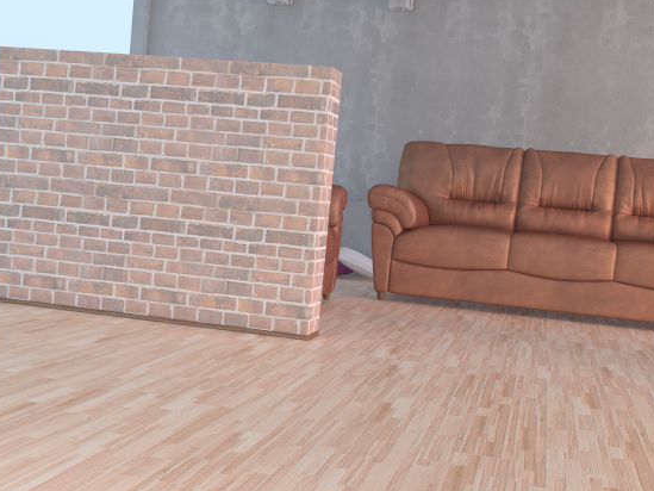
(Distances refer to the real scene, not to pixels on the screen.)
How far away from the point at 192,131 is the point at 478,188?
9.16 ft

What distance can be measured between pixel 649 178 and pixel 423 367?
3.20 meters

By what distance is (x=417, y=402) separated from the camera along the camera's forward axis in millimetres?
3068

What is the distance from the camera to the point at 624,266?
571 cm

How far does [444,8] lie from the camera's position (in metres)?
7.60

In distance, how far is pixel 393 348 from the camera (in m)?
4.12

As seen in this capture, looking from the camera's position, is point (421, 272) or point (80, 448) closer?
point (80, 448)

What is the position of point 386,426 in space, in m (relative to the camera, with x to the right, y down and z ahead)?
(0.15, 0.46, 2.70)

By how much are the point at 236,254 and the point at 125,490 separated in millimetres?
2279

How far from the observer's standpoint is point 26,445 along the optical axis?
2168 mm

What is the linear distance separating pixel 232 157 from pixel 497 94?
12.5 ft

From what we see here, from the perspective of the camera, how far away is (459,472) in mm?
2305

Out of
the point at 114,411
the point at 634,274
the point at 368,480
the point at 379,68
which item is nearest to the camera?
the point at 368,480

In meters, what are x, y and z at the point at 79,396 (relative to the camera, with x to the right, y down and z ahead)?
(-0.64, 0.39, 2.69)

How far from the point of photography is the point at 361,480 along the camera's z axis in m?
2.16

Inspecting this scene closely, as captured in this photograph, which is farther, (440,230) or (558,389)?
(440,230)

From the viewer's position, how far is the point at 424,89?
7.64 metres

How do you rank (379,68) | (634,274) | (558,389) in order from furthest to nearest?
(379,68) > (634,274) > (558,389)

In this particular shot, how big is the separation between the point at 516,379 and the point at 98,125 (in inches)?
76.3

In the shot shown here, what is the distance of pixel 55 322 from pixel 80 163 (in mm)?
709

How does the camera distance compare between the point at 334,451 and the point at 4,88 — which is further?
the point at 4,88

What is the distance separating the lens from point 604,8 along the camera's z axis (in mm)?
7387

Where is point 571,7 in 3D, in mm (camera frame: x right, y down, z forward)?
(1674, -1629, 7431)
